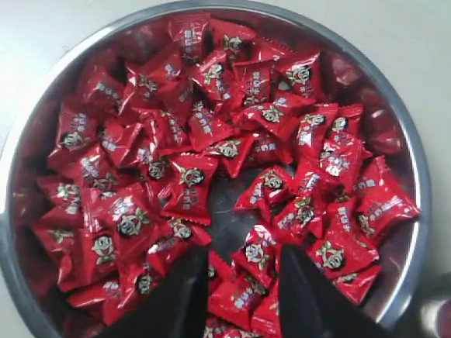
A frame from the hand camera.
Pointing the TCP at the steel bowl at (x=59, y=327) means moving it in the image down.
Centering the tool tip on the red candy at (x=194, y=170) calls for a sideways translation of 1 inch to the left.
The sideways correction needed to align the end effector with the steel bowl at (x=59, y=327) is 3 inches to the left.
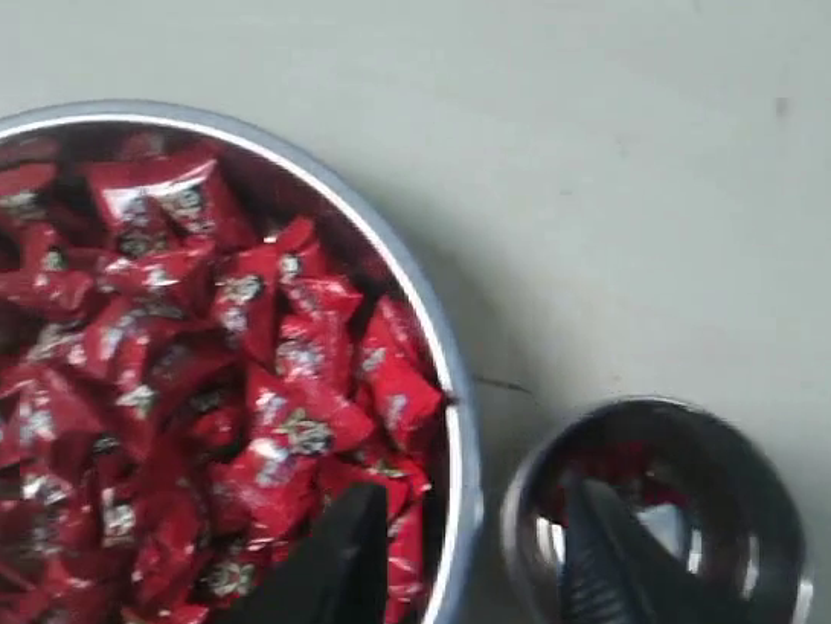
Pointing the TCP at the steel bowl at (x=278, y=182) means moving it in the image up.
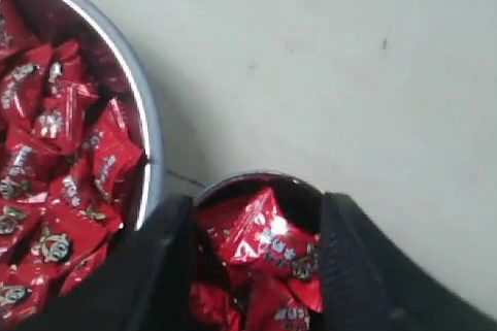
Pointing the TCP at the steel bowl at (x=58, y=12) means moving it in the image up.
